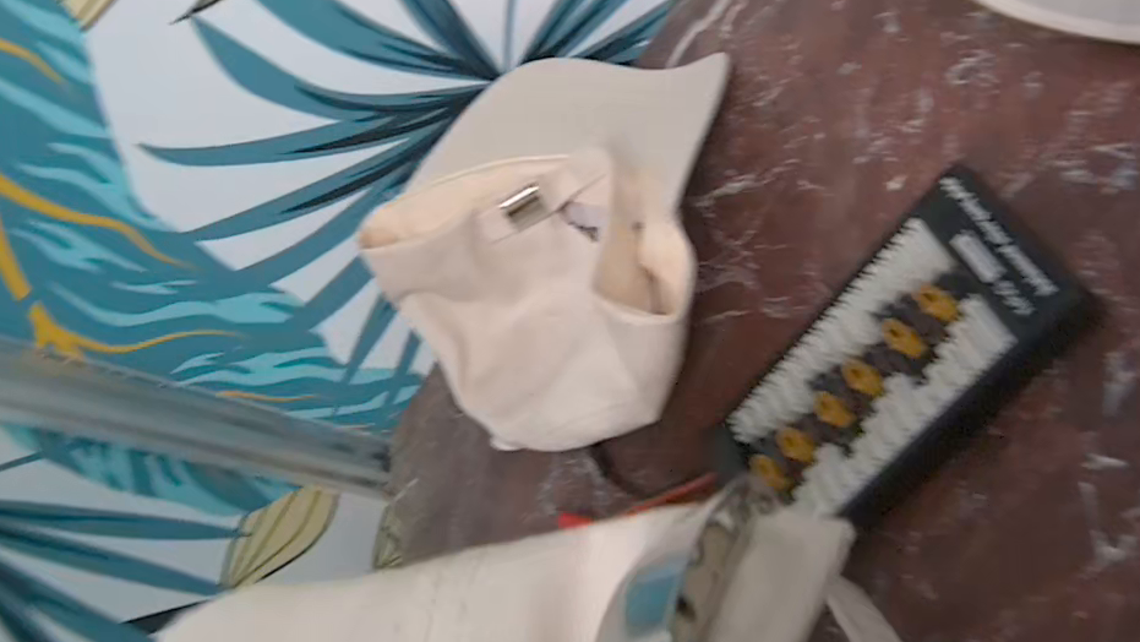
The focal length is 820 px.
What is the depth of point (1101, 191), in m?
0.26
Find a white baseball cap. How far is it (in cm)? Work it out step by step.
Pixel: (528, 255)
Opposite edges: (497, 444), (557, 59)
Size in pixels = sqrt((557 - 497)**2 + (444 - 59)**2) = 390 px
Real size ~ 21.3 cm
Distance = focal length * real size / size in pixels = 820 * 21.3 / 390 = 44.8 cm
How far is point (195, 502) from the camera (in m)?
0.57
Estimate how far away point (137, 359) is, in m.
0.57
